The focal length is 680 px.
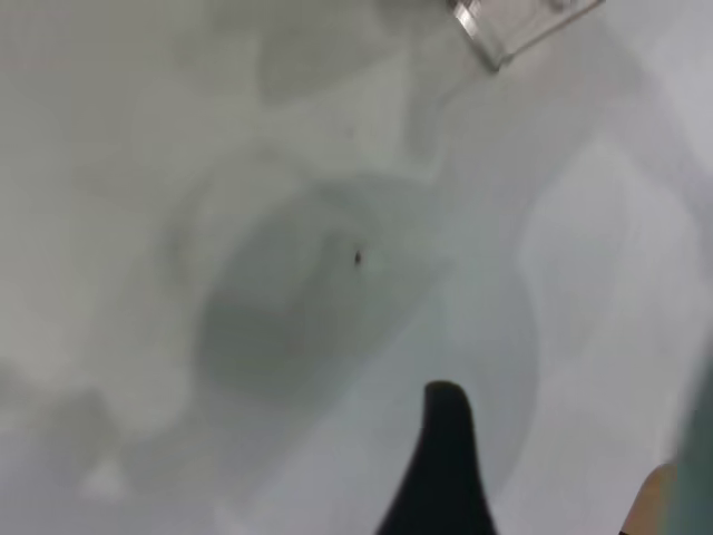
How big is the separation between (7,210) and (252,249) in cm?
9.6

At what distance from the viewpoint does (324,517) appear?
1.011 ft

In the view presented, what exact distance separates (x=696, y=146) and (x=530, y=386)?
0.244 meters

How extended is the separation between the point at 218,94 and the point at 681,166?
0.338m

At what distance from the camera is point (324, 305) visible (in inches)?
12.60

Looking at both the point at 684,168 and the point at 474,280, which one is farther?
the point at 684,168

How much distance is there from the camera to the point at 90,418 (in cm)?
25.9

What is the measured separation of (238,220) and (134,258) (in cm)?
4.9

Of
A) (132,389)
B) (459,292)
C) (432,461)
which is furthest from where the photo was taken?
(459,292)

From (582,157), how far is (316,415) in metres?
0.240

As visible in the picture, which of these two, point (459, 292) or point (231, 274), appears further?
point (459, 292)

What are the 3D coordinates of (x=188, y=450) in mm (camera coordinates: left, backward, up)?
(71, -278, -71)

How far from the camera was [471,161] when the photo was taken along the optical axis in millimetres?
380

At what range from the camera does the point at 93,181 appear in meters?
0.269

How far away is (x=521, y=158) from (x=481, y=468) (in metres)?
0.178

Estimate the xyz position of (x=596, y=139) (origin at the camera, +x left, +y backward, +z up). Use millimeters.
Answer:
(-148, -438, 87)

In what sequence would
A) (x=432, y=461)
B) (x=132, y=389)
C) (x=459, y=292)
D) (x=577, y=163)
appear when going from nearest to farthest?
(x=432, y=461)
(x=132, y=389)
(x=459, y=292)
(x=577, y=163)

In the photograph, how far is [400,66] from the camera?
362 millimetres

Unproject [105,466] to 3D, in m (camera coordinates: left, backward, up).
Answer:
(0.098, -0.260, -0.072)

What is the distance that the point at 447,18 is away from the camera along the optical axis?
0.384 metres

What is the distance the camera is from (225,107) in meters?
0.304

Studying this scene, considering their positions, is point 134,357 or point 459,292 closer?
point 134,357

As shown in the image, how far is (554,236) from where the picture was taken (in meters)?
0.406
